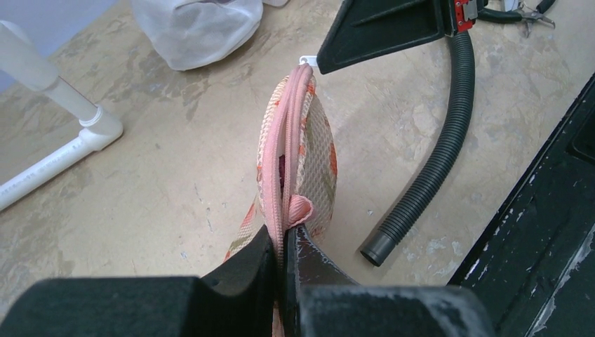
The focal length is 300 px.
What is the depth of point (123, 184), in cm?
38.8
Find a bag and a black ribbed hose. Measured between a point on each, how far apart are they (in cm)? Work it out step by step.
Bag: pixel (197, 31), depth: about 37.1 cm
Black ribbed hose: pixel (399, 221), depth: about 29.2 cm
Difference across the image: about 31.5 cm
Depth difference = 37.1 - 29.2 = 7.9 cm
Distance = sqrt(difference across the image^2 + depth difference^2) = sqrt(31.5^2 + 7.9^2) = 32.5 cm
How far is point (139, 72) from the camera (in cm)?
46.8
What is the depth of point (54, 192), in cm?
40.1
